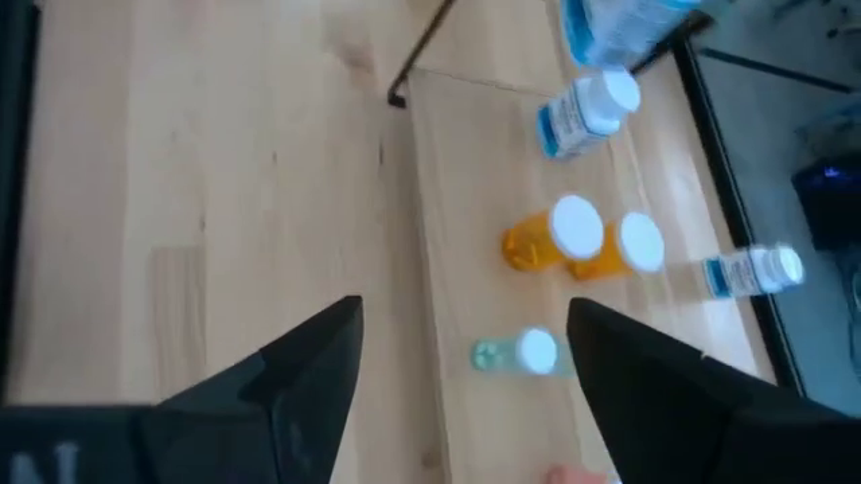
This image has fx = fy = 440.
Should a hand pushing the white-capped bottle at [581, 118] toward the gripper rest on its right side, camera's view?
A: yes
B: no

A

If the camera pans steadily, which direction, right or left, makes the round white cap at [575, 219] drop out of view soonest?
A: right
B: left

B

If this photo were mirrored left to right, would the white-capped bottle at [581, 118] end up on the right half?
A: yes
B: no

B

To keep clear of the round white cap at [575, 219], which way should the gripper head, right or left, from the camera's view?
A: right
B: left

B

